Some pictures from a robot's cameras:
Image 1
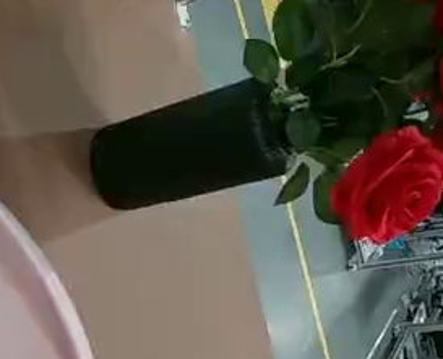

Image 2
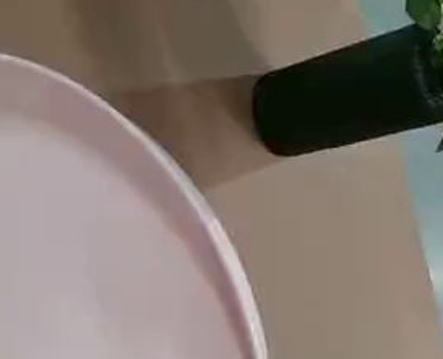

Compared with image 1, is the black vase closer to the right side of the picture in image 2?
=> yes
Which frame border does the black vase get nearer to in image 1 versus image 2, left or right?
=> left
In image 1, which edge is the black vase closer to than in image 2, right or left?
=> left
